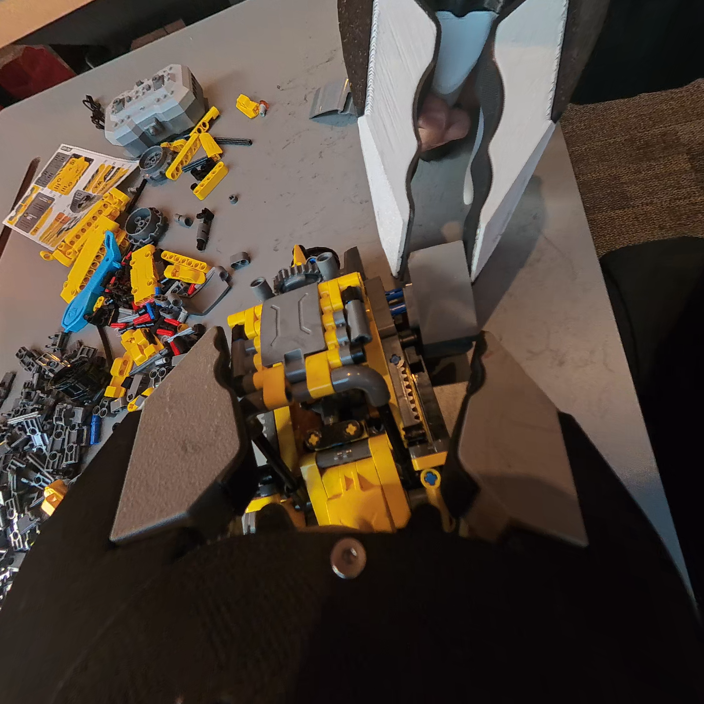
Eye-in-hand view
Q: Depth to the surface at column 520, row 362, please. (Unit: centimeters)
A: It's about 16.4 cm away.
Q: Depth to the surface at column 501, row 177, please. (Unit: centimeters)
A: It's about 11.4 cm away.
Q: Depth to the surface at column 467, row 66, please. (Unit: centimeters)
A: It's about 13.5 cm away.
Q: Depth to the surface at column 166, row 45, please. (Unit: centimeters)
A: It's about 38.9 cm away.
